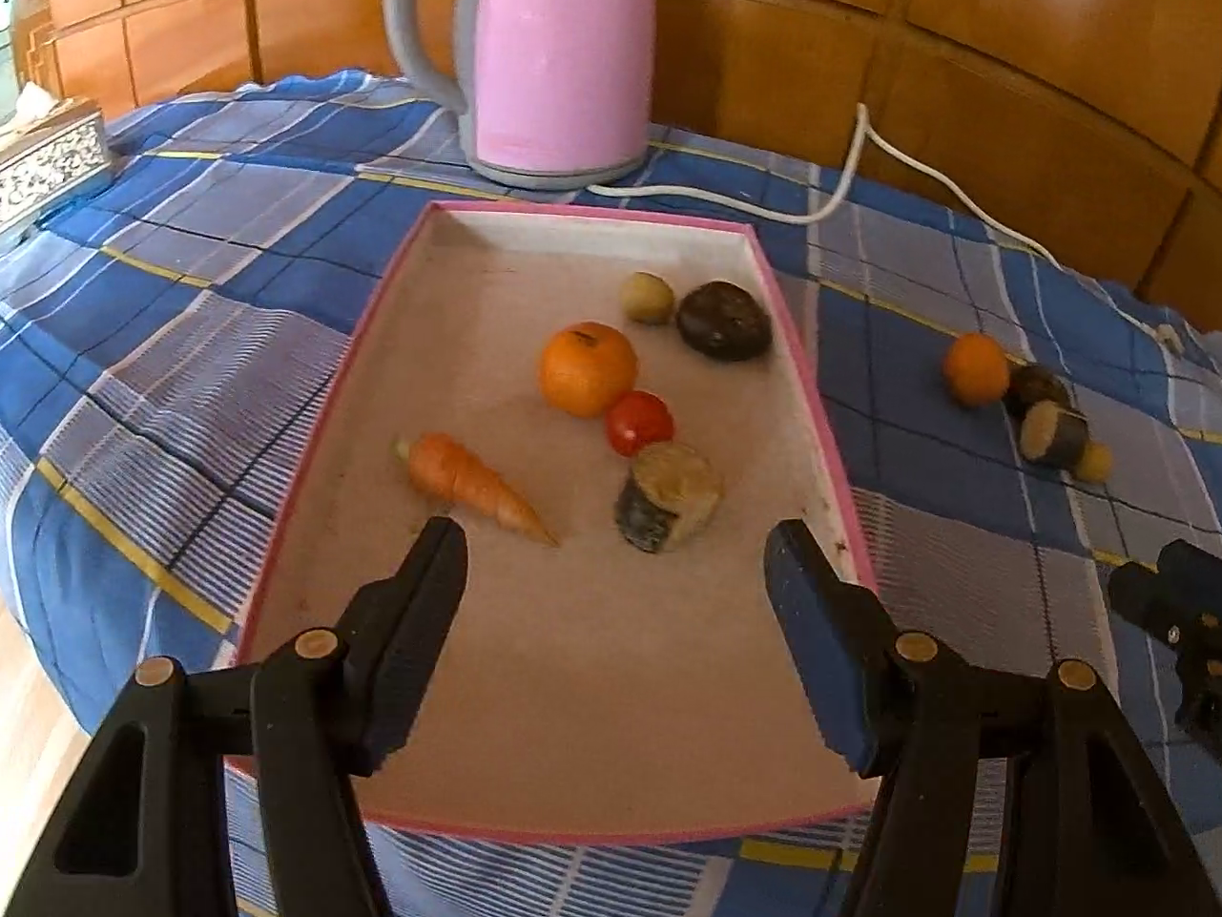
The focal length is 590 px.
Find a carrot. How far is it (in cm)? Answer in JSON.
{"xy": [440, 467], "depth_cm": 20.5}
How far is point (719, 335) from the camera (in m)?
0.271
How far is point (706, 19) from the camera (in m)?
0.470
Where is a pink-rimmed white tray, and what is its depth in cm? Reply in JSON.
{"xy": [620, 695], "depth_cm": 16.3}
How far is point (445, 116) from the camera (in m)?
0.498
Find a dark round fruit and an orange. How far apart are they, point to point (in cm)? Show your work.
Dark round fruit: pixel (721, 321), depth: about 27.3 cm
Orange: pixel (589, 364), depth: about 22.6 cm
Offset across the image: about 6.4 cm
Depth offset = 27.3 - 22.6 = 4.7 cm
Straight-line distance = sqrt(offset across the image^2 + depth offset^2) = sqrt(6.4^2 + 4.7^2) = 7.9 cm
